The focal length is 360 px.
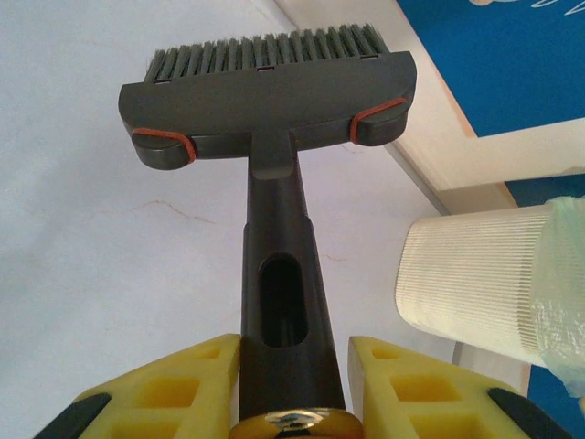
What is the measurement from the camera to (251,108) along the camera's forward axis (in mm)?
149

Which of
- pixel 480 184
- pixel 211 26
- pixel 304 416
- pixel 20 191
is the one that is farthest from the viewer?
pixel 480 184

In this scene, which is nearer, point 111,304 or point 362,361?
point 362,361

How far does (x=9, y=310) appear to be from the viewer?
0.28 metres

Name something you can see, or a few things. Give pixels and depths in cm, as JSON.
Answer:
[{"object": "black brush", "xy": [270, 101], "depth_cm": 15.1}, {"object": "cream ribbed waste bin", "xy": [476, 274], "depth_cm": 52.3}]

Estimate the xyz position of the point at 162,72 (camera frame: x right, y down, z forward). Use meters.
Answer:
(-0.061, -0.068, 0.166)

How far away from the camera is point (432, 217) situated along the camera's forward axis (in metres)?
0.68

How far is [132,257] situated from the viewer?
345mm

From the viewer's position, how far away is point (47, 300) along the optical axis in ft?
0.98

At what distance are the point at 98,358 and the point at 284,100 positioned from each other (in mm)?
301

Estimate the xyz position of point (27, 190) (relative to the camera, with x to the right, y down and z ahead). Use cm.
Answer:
(-21.9, -2.3, 29.4)

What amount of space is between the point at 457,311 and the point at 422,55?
373mm

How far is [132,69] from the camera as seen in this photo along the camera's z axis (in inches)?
13.86

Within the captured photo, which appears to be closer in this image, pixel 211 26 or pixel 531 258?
pixel 211 26

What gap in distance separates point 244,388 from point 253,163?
0.07 metres

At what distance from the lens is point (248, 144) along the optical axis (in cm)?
14.6

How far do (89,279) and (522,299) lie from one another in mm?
503

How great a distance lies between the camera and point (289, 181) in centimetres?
12.2
